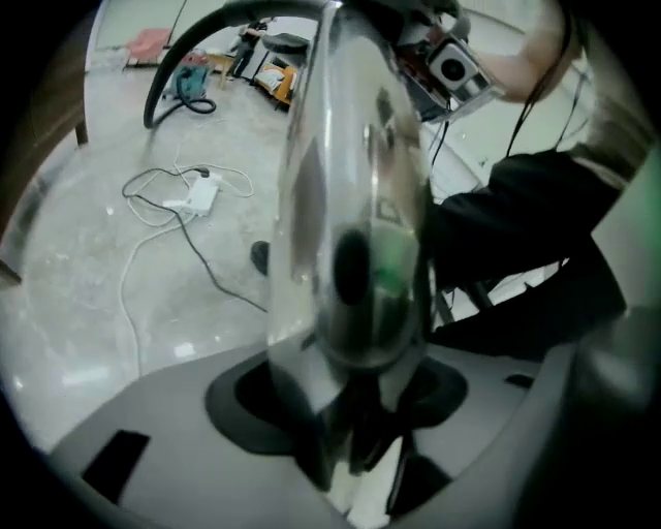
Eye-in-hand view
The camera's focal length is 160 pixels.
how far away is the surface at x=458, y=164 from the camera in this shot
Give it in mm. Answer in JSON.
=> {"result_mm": 661}
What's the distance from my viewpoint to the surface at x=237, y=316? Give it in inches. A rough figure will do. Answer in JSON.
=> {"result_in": 15}
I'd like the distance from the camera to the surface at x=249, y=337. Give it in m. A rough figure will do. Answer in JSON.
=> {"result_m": 0.37}
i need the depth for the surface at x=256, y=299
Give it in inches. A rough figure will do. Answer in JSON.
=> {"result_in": 17}
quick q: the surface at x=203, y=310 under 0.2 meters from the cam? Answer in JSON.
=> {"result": false}
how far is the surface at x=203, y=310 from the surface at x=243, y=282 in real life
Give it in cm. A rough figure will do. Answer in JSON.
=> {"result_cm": 14}
